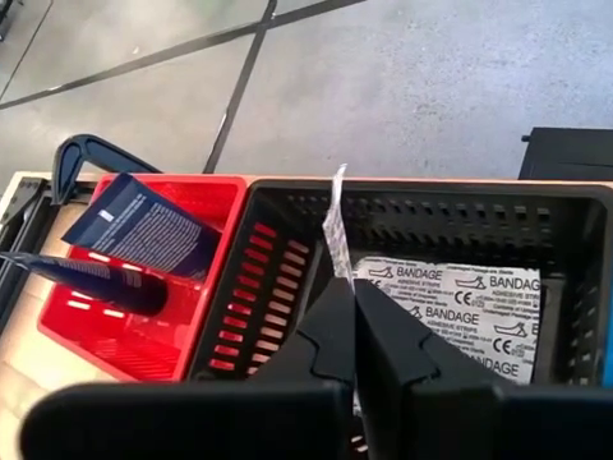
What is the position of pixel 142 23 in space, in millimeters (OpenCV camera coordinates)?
(-1109, -1397, 2803)

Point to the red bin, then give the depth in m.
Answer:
(215,203), 0.245 m

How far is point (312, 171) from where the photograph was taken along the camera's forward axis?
1.407 m

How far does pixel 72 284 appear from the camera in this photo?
24.7 cm

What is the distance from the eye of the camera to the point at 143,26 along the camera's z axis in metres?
2.770

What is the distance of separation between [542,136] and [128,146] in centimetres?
214.1

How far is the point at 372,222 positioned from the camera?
19.3 centimetres

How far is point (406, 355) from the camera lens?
0.067 metres

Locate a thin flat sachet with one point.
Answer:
[336,230]

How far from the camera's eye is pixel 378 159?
1.274 metres

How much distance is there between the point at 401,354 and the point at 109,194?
0.541 ft

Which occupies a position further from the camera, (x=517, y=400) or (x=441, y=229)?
(x=441, y=229)

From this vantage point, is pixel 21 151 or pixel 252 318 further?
pixel 21 151

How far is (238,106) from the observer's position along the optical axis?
70.75 inches

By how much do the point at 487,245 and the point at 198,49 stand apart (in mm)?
2344

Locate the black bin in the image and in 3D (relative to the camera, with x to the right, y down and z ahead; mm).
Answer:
[572,219], at (88, -4, 134)

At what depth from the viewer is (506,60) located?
45.34 inches

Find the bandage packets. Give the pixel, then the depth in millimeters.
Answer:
(451, 297), 180 millimeters

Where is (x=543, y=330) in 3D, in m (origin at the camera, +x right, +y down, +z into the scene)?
(0.091, 0.039, 0.157)

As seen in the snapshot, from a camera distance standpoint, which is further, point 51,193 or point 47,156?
point 47,156

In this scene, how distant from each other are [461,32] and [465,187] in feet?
4.427
